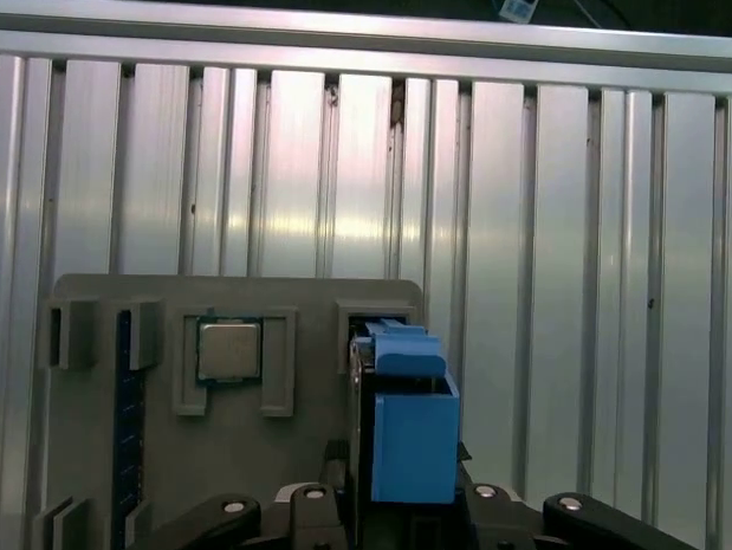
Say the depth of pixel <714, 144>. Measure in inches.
11.5 inches
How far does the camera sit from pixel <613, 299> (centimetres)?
28.3 centimetres
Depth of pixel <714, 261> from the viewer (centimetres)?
28.8 centimetres
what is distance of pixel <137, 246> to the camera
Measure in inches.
10.7 inches
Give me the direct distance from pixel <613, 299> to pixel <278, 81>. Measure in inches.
9.4 inches
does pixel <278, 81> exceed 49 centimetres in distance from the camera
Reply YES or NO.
NO
